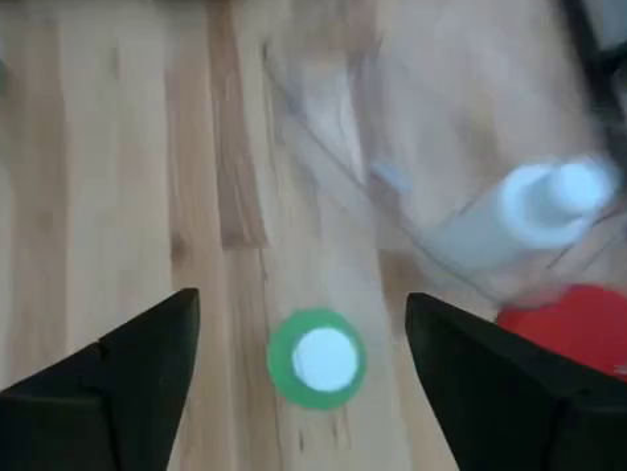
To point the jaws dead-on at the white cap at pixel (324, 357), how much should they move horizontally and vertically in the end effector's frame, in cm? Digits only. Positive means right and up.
[+1.6, -6.1]

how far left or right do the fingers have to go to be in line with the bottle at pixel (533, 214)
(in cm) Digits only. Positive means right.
+12.9

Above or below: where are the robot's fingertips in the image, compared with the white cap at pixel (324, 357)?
above

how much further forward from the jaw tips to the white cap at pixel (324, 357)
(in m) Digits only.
0.062

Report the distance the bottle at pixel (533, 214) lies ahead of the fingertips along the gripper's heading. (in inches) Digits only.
4.6

